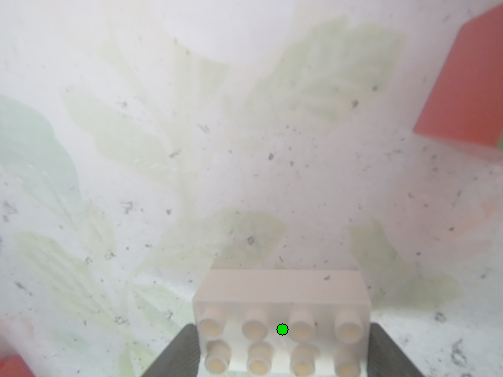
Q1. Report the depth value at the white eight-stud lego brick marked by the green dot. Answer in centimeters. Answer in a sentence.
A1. The depth is 8.8 cm.

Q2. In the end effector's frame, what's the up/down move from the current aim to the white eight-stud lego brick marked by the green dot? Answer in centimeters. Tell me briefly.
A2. A correction of 0.8 cm up.

